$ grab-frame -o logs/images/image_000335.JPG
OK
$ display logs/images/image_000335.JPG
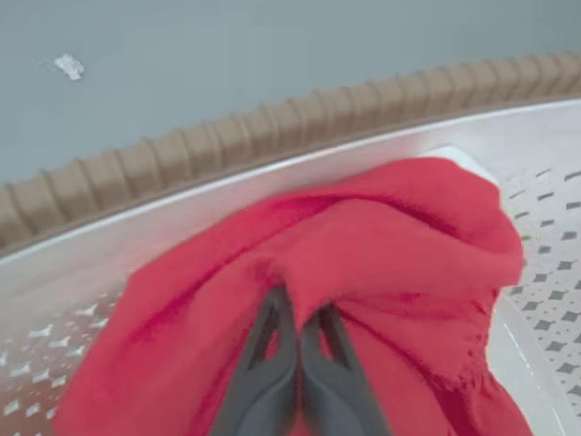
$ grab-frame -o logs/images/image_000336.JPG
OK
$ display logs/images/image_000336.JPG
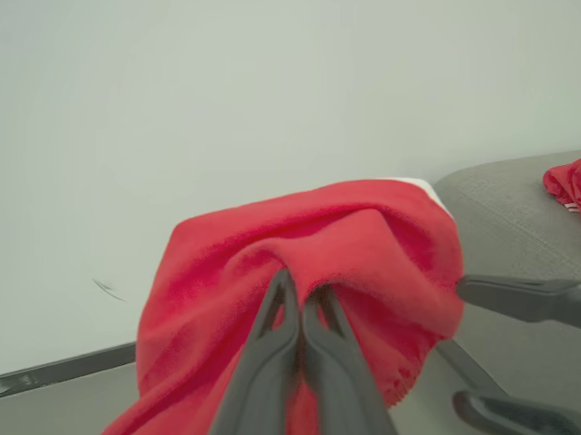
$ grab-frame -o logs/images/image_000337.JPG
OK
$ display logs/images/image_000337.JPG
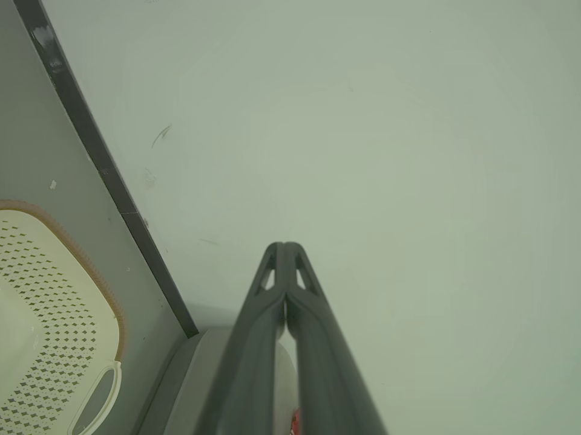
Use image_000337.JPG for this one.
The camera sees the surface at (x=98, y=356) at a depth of 42 cm.
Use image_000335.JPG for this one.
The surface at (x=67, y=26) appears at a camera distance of 26 cm.
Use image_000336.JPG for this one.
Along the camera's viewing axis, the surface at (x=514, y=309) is 12 cm out.
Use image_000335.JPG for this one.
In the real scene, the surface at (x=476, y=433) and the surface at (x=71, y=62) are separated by 26 cm, point to point.
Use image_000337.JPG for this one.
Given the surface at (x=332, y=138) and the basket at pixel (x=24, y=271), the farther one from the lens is the surface at (x=332, y=138).
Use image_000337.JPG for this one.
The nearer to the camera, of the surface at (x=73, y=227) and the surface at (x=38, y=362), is the surface at (x=38, y=362).
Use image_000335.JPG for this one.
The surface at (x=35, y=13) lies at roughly 26 cm from the camera.
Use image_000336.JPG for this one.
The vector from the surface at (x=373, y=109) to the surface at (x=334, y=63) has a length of 11 cm.
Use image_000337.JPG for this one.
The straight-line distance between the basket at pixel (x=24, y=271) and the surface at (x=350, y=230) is 54 cm.
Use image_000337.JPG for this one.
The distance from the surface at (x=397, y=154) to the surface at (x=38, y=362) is 64 cm.
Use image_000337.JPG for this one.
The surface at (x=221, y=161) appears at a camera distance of 57 cm.
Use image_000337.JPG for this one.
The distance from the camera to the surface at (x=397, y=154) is 52 cm.
